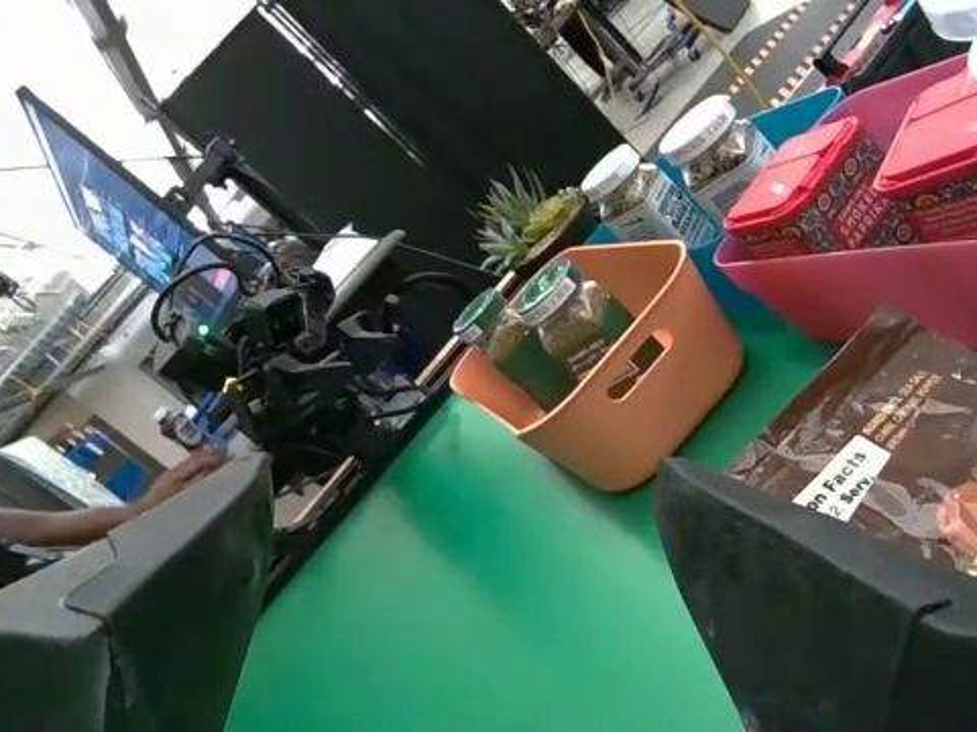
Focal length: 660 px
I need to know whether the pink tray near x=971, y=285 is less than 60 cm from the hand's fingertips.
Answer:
yes
